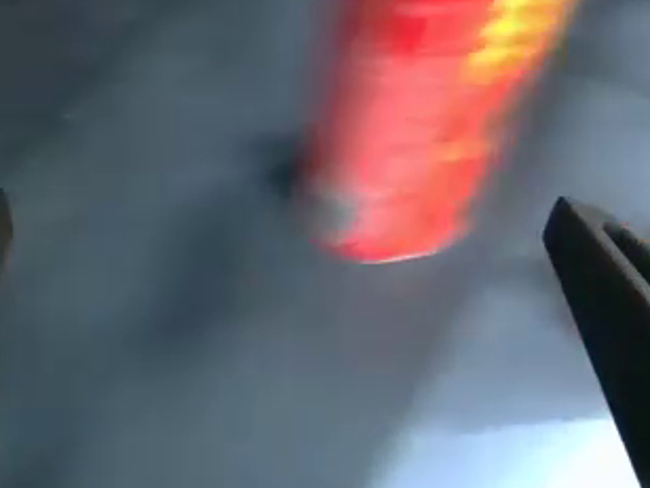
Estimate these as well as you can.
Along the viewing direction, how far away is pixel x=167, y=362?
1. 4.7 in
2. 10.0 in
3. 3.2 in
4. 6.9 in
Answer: 2.
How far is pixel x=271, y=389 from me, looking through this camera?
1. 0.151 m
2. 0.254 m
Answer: 2.
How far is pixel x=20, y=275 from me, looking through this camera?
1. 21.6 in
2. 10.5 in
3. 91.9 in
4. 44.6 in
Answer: 2.
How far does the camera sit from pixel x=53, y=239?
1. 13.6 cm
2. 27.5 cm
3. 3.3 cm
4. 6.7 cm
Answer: 2.
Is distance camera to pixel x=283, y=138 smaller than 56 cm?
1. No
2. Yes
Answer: 2.
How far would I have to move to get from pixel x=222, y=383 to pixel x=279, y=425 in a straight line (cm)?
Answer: 2.6 cm
